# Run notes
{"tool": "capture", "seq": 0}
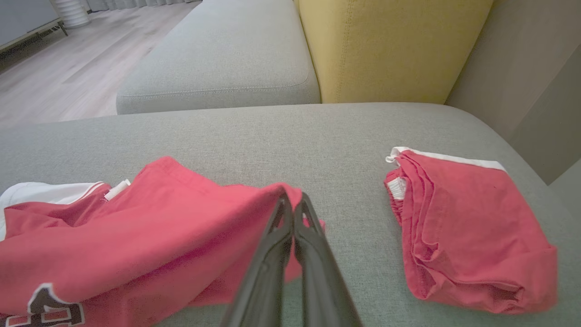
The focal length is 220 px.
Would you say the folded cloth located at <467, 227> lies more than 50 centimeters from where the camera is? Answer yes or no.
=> No.
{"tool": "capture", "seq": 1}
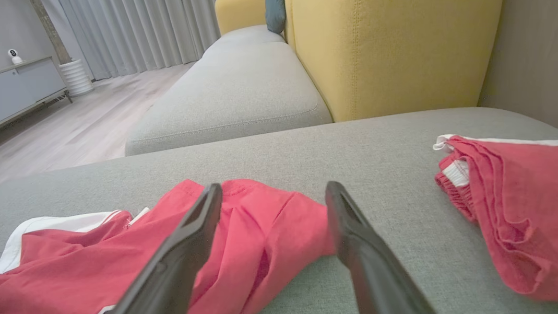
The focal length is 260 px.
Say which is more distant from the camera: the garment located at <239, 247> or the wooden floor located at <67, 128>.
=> The wooden floor.
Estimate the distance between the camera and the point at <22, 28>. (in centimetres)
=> 252.0 centimeters.
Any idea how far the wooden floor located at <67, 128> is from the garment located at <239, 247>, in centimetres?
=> 241.8 centimeters.
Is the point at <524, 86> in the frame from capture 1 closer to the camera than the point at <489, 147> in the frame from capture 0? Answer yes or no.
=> No.
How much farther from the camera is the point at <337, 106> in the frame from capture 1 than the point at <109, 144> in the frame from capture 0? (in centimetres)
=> 28.4 centimeters.
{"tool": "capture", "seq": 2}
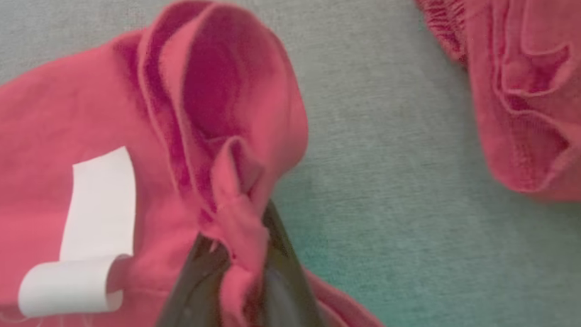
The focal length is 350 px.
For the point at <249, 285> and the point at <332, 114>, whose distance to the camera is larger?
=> The point at <332, 114>.
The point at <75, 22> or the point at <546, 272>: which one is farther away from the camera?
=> The point at <75, 22>.
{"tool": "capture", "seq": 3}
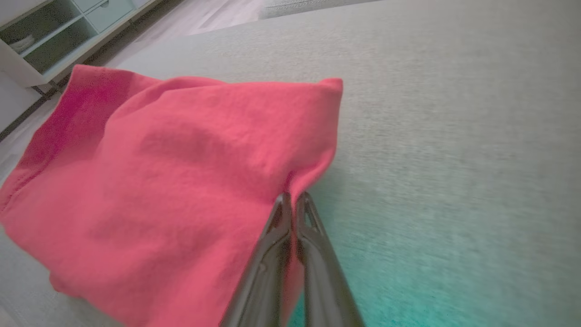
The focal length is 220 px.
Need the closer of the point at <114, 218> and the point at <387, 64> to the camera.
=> The point at <114, 218>.
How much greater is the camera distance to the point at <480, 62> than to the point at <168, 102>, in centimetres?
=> 2.6 centimeters.
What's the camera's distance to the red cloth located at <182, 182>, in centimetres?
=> 10.6 centimeters.
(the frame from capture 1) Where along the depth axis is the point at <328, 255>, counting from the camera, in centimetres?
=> 22.3 centimeters.
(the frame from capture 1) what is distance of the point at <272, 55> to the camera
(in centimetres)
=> 116.8 centimeters.
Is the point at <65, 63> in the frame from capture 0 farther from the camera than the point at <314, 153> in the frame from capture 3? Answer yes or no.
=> Yes.
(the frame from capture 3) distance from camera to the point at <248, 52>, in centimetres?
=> 26.2 centimeters.
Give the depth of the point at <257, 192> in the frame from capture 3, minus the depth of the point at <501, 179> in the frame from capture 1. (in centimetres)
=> -8.7 centimeters.
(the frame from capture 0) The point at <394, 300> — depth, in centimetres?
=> 20.5 centimeters.
